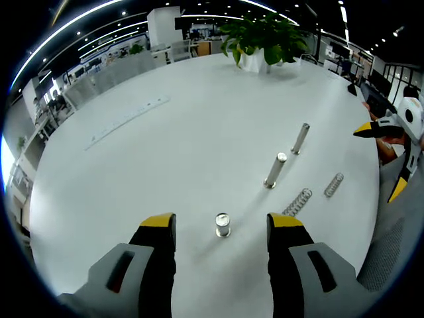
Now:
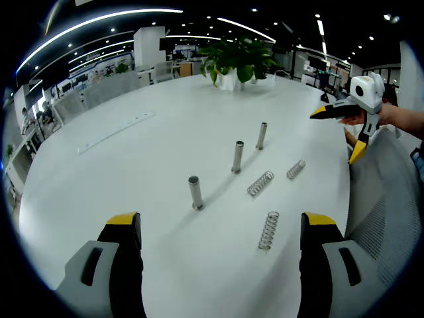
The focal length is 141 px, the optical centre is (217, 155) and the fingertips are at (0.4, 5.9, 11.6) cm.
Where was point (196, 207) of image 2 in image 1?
[221, 235]
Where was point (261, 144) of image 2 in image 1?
[298, 148]
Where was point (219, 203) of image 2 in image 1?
[250, 228]
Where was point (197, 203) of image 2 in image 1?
[223, 231]
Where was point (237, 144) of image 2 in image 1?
[277, 160]
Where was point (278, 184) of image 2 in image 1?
[315, 203]
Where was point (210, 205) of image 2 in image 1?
[239, 230]
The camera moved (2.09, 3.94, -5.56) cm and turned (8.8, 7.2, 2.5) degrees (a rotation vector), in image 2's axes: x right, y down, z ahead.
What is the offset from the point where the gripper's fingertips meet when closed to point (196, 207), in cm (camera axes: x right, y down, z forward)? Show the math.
In image 1: (221, 235)
Lens distortion: too large to triangulate
Depth by eye: about 18.0 cm
Right of the camera: about -2.9 cm
Down from the camera: about 7.2 cm
From the fingertips = (right, down, depth) - fingertips = (-2.9, 7.2, 18.0) - (0.4, 5.9, 11.6) = (-3.3, 1.3, 6.4) cm
Is that point where the fingertips would close? no
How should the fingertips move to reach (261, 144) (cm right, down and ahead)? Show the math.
In image 1: (298, 148)
Lens distortion: large, but it has little effect on this depth
Corrected for the turn = (298, 148) rotated by (-8.8, -7.2, -2.5) degrees = (276, 167)
Disparity in y = 167 - 144 = 23 px
Pixels from centre = 167 - 155 = 12 px
Depth = (focal length * move down - pixels from centre * move ahead) / disparity = (141 * 3.94 - 12 * (-5.56)) / 23 = (555.54 - (-66.72)) / 23 = 622.26 / 23 = 27.1 cm
Right of the camera: about 8.8 cm
Down from the camera: about -2.2 cm
From the fingertips = (right, down, depth) - fingertips = (8.8, -2.2, 27.1) - (0.4, 5.9, 11.6) = (8.4, -8.1, 15.5) cm
Is that point where the fingertips would close? no
